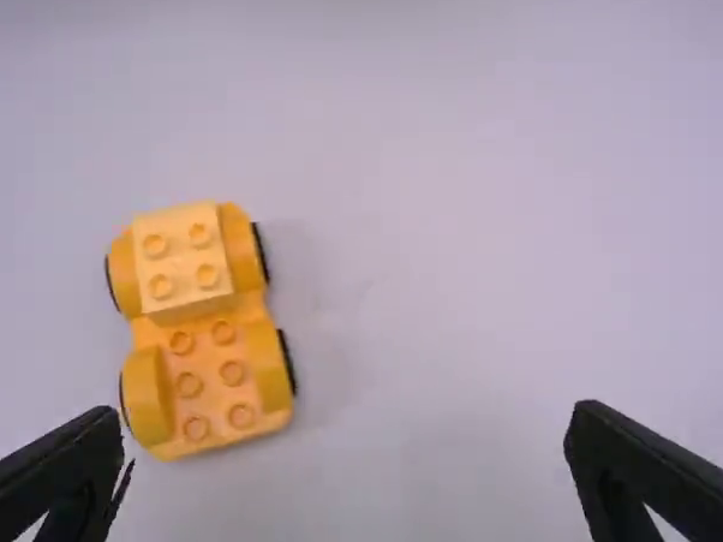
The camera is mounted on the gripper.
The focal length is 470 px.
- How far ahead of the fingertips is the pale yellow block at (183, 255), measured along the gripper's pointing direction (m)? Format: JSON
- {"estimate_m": 0.085}
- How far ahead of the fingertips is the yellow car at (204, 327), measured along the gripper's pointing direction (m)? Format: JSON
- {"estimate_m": 0.078}
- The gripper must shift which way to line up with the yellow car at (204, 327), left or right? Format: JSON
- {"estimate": "left"}
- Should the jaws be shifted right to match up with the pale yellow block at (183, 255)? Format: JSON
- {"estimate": false}
